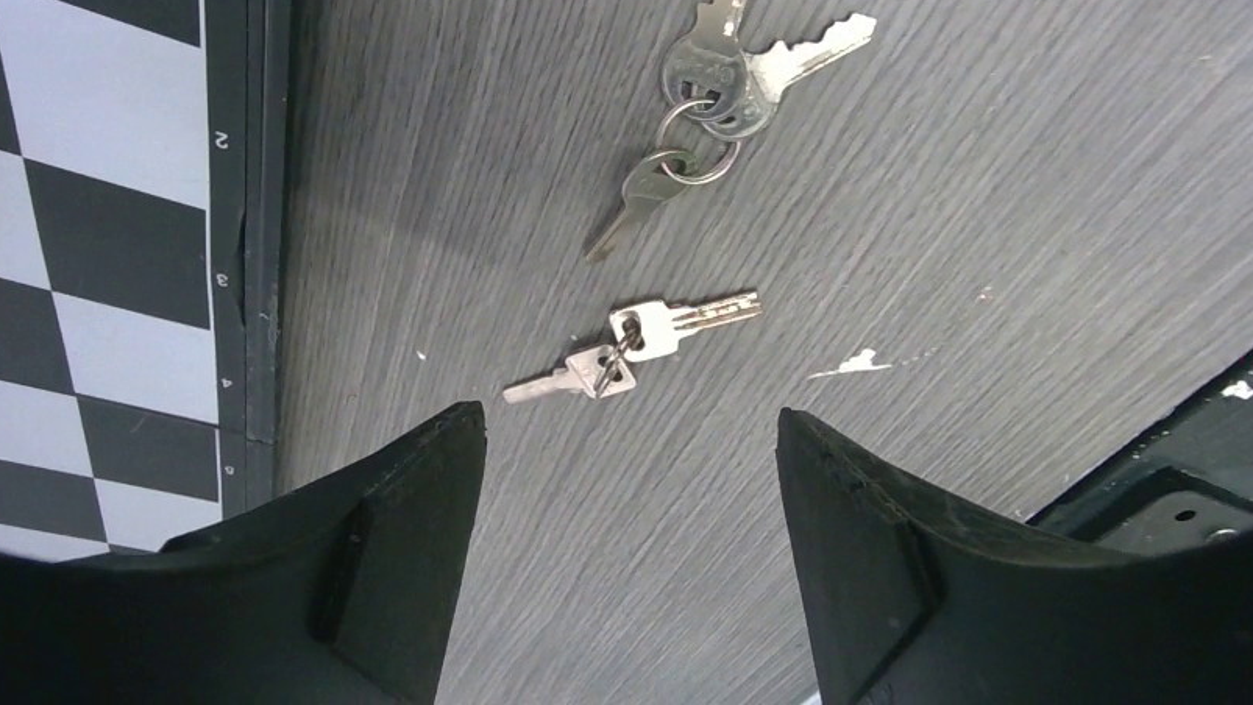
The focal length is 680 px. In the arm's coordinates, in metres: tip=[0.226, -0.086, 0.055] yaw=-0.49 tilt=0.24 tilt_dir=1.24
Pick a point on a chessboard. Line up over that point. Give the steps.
Chessboard: pixel (105, 191)
Spot straight below the gripper: (635, 308)
Gap right in the picture ≈ -0.112 m
Gap up in the picture ≈ 0.042 m
Picture right, in the arm's axes = (cos(yaw), sin(yaw)) = (cos(-0.49), sin(-0.49)) = (0.882, -0.471)
Picture up, in the arm's axes = (-sin(yaw), cos(yaw)) = (0.471, 0.882)
Move = gap right × picture right + gap up × picture up = -0.112 × (0.882, -0.471) + 0.042 × (0.471, 0.882) = (-0.079, 0.090) m
Target = tip + move = (0.226, -0.086) + (-0.079, 0.090) = (0.147, 0.004) m
Distance to move = √((-0.079)² + 0.090²) = 0.120 m
Lined up before the move (within 0.02 m)? 0.120 ≥ 0.02, so no
